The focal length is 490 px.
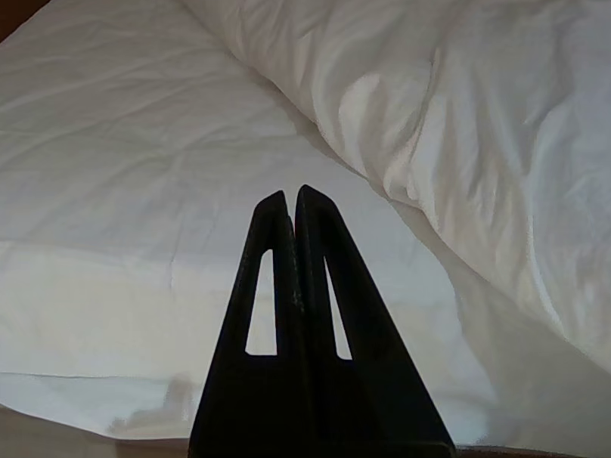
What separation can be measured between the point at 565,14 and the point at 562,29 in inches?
1.04

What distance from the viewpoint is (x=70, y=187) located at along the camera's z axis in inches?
18.94

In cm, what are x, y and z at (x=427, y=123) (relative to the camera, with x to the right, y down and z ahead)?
(10.1, -8.8, 42.4)

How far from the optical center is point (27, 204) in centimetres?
46.7

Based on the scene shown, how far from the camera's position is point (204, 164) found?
1.686 feet

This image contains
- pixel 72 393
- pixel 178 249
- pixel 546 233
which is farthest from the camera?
pixel 72 393

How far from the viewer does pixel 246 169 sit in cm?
51.0

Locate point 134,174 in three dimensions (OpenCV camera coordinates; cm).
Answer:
(-17.8, -5.7, 49.8)

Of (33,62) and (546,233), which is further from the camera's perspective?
(33,62)

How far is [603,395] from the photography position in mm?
487

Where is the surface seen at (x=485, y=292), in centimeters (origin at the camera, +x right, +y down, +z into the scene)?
(15.4, 5.5, 44.6)

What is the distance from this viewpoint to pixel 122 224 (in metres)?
0.462

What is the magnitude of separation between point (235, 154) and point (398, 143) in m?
0.177

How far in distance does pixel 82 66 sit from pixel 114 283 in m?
0.361

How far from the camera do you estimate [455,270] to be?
1.479 feet

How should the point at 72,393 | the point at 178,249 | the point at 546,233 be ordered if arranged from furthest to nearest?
the point at 72,393
the point at 178,249
the point at 546,233

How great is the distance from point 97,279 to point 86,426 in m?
0.230

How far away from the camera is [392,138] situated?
0.448 meters

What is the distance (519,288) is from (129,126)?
432 mm

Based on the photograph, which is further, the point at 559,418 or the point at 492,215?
the point at 559,418

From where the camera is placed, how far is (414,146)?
1.419ft

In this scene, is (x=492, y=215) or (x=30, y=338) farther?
(x=30, y=338)

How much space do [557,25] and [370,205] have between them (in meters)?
0.227
